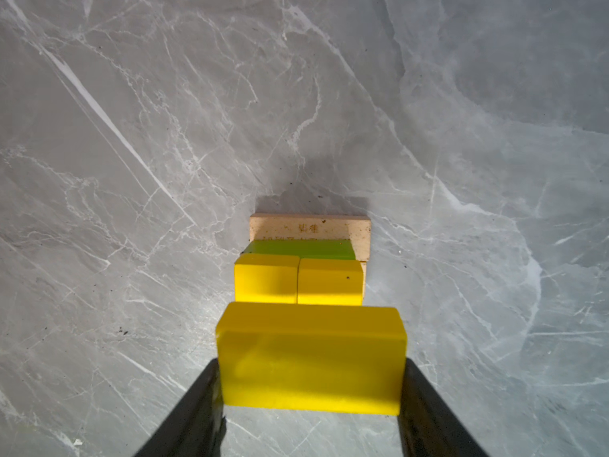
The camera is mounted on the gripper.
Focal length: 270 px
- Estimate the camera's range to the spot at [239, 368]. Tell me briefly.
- Close to 9.0 cm.
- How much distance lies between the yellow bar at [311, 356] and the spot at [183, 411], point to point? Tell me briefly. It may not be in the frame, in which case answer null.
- 3.6 cm or so.
